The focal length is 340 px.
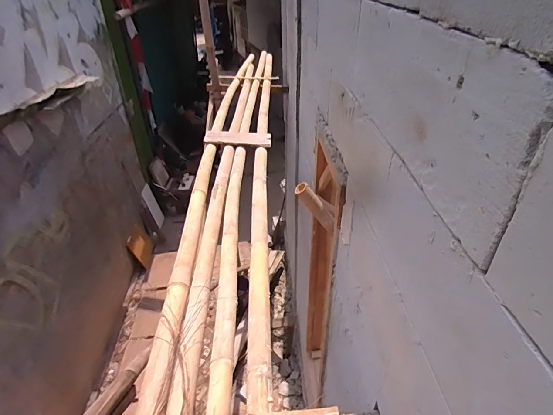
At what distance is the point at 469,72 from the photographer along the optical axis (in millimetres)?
329

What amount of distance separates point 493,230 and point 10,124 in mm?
2558

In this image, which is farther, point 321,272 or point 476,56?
point 321,272

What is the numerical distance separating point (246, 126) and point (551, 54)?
1.85m

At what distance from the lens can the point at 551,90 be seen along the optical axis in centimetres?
23.0

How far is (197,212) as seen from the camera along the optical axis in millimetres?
1308

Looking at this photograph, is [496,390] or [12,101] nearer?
[496,390]

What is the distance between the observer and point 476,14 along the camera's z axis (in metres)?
0.31

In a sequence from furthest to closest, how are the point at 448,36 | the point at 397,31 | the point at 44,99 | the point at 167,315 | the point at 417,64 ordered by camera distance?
the point at 44,99 → the point at 167,315 → the point at 397,31 → the point at 417,64 → the point at 448,36

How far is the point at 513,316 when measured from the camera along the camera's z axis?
283mm

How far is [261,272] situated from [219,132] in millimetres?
1137

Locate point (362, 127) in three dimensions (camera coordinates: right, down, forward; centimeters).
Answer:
(19.3, -17.6, 72.4)

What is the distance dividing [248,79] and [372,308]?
2.28 m

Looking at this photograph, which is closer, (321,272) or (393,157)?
(393,157)

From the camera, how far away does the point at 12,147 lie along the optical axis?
2145mm

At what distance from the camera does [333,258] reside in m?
1.11

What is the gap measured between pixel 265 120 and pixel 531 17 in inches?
74.10

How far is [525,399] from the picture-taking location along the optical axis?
274 millimetres

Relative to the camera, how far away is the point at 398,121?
1.733 ft

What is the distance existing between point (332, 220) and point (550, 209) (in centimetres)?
82.1

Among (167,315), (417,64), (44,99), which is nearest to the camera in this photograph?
(417,64)

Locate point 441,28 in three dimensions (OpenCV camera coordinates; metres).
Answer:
(0.196, -0.212, 0.378)

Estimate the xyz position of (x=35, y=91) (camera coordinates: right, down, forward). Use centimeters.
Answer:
(-146.9, -71.7, 227.1)
